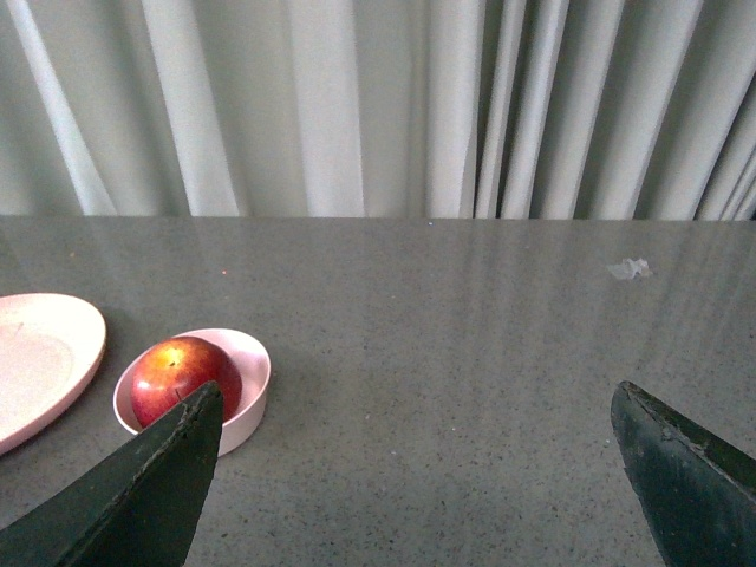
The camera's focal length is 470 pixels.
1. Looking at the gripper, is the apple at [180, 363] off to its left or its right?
left
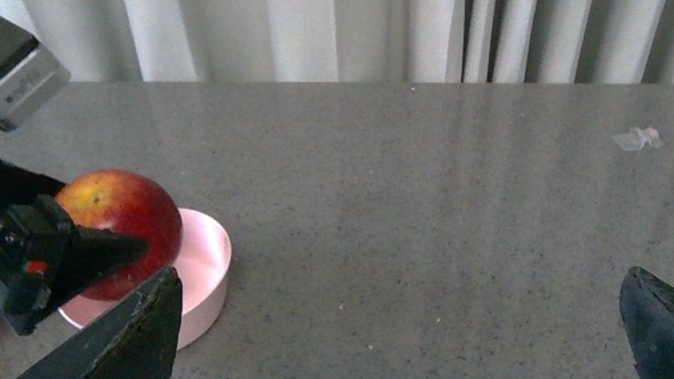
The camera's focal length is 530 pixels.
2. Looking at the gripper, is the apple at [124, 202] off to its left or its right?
left
